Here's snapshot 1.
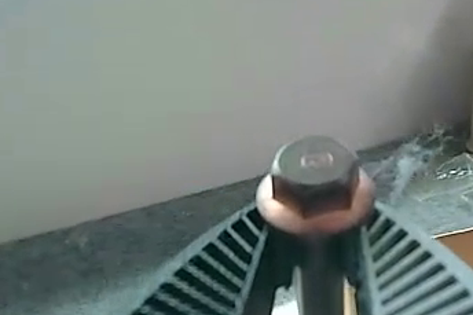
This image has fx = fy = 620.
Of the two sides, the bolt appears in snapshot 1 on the right.
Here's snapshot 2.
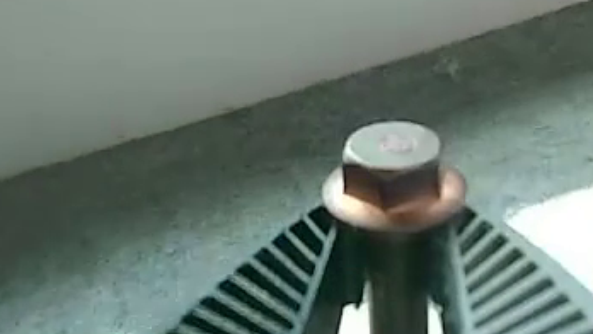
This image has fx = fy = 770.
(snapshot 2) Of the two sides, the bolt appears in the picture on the right.
